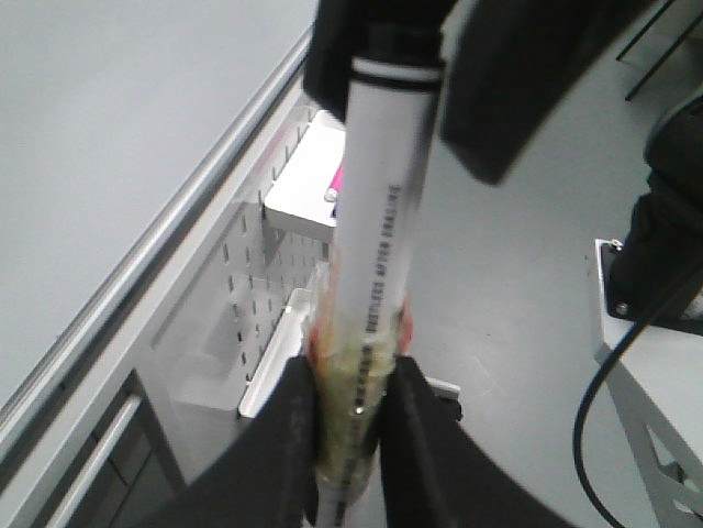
please estimate depth for point (561, 384)
Give it in cm. Number only.
=> 120.8
From point (18, 205), how far is point (299, 208)? Give it in cm. Number only.
=> 35.0
Tell me if point (564, 200) is farther away than point (489, 180). Write 1 for yes and 0 for no.
=> 1
